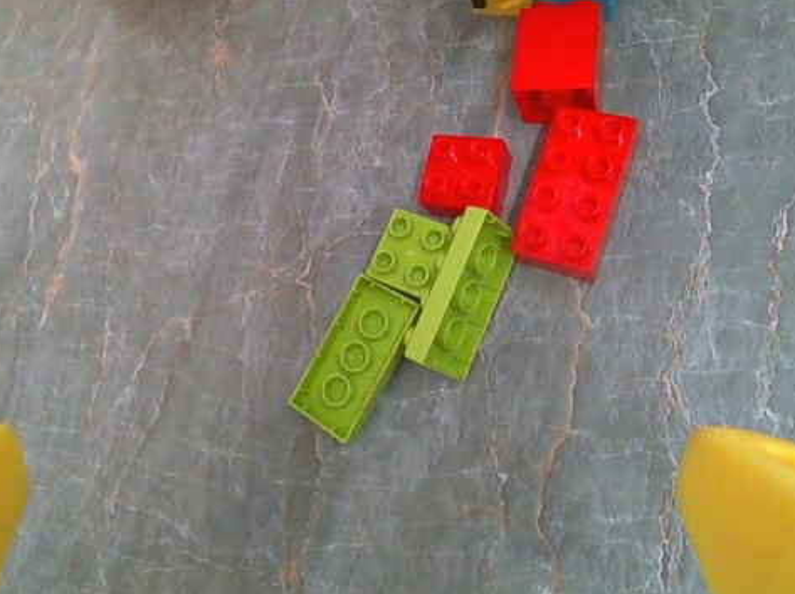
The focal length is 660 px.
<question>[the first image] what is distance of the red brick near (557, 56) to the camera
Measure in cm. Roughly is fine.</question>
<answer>26</answer>
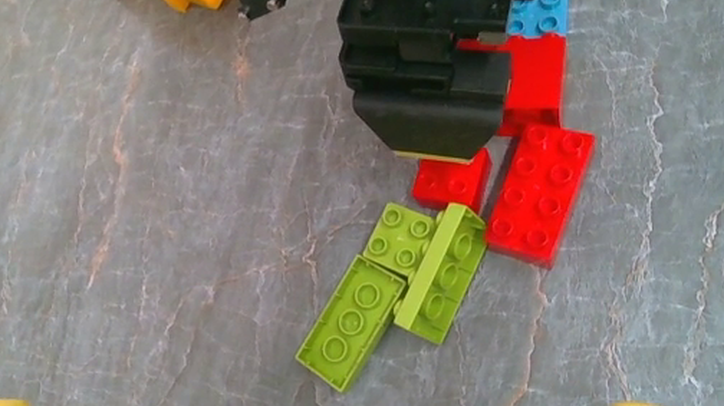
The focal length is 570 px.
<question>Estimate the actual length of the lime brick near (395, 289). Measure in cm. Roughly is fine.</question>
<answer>6</answer>
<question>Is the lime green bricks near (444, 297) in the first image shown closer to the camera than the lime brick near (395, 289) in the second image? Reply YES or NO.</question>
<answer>YES</answer>
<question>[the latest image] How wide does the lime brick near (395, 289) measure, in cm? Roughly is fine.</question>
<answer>3</answer>
